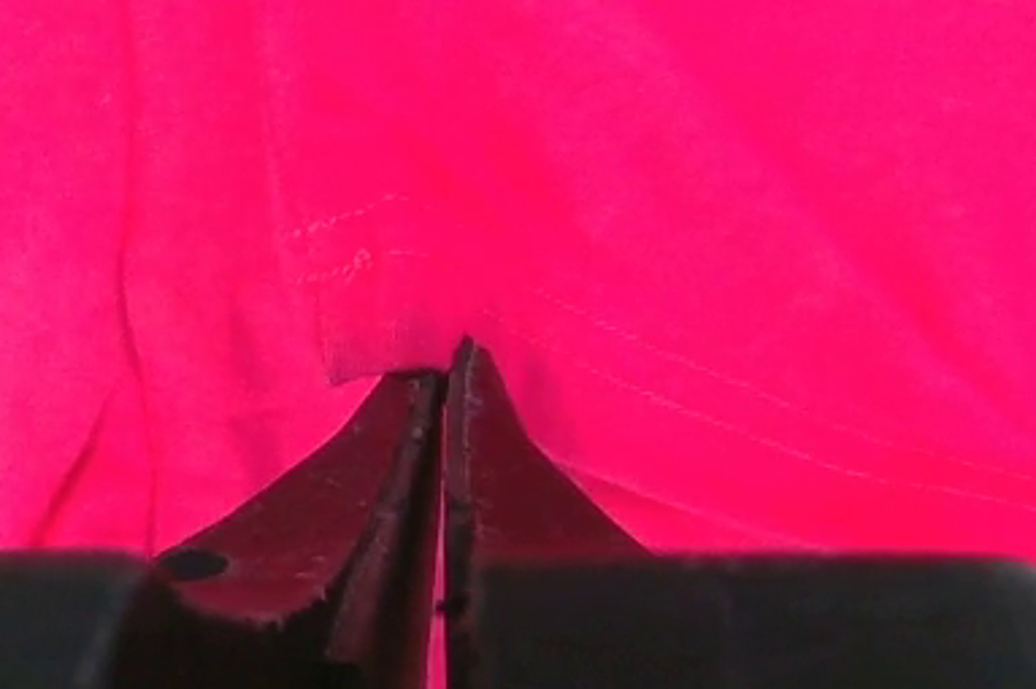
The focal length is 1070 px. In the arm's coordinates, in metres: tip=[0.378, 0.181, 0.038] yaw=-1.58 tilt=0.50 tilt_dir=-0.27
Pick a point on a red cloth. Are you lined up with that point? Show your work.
Red cloth: pixel (680, 1)
Spot straight below the gripper: (439, 334)
Offset right in the picture ≈ 0.036 m
Offset up in the picture ≈ 0.047 m
Picture right, in the arm's axes = (cos(yaw), sin(yaw)) = (cos(-1.58), sin(-1.58)) = (-0.009, -1.000)
Picture up, in the arm's axes = (-sin(yaw), cos(yaw)) = (1.000, -0.009)
Move = offset right * picture right + offset up * picture up = 0.036 * (-0.009, -1.000) + 0.047 * (1.000, -0.009) = (0.047, -0.036) m
Goal = tip + move = (0.378, 0.181) + (0.047, -0.036) = (0.425, 0.145) m
Distance to move = sqrt(0.047^2 + (-0.036)^2) = 0.059 m
Lined up (within 0.02 m)? 0.059 >= 0.02, so no
